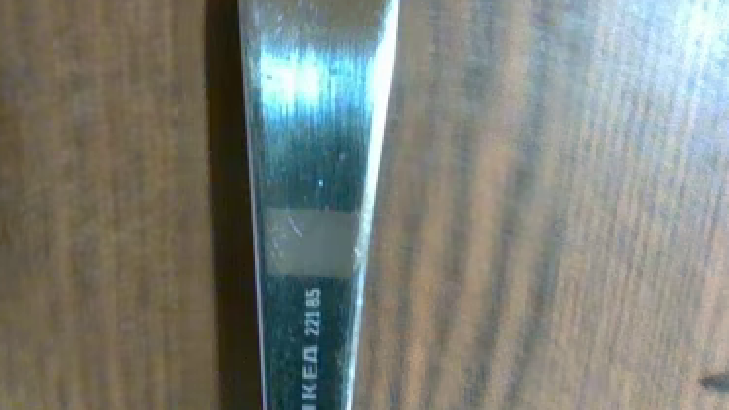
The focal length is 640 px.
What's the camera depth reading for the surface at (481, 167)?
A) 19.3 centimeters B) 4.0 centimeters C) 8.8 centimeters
C)
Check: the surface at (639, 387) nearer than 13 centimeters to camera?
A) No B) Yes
B)
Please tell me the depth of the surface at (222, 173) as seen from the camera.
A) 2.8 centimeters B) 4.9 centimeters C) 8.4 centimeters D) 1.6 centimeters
C)
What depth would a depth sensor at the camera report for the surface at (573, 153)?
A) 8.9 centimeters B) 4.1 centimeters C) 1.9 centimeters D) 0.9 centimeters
A)
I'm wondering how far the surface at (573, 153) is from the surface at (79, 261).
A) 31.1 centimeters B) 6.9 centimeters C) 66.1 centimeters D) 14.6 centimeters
B)
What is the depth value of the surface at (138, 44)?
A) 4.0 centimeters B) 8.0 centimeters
B)
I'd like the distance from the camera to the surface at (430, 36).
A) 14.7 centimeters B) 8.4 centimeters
B)
